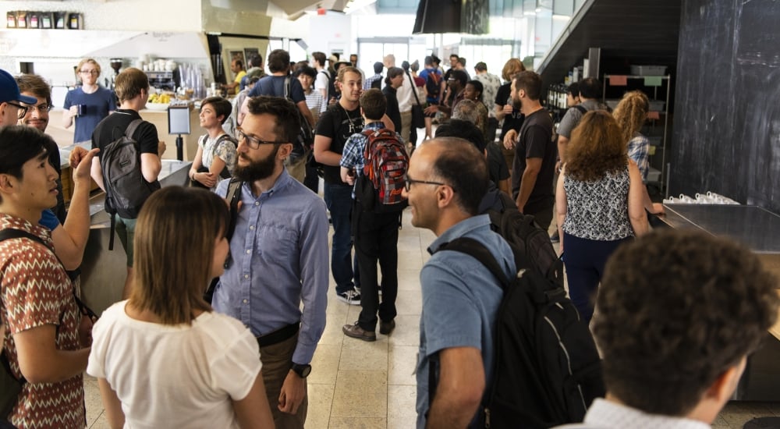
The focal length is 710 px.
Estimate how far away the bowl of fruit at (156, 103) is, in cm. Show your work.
Opposite edges: (147, 102), (170, 102)
Real size ≈ 35.9 cm
Apparent size = 170 - 147 = 23 px
Depth = focal length · real size / apparent size = 710 · 35.9 / 23 = 1108.2 cm
